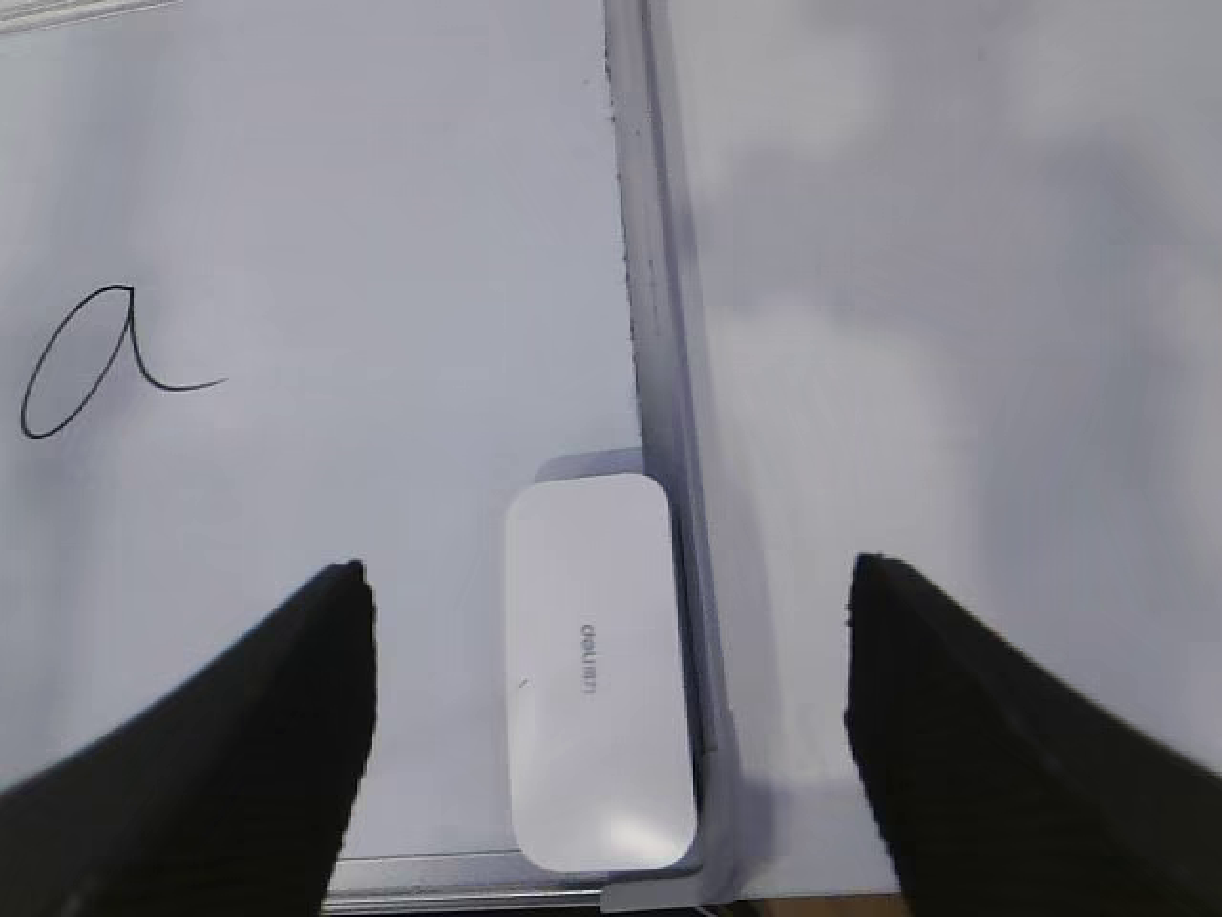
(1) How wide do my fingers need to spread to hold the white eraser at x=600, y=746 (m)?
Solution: Best guess: 0.061 m.
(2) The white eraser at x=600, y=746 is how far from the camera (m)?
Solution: Around 0.312 m.
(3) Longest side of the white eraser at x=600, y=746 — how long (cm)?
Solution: close to 13.3 cm
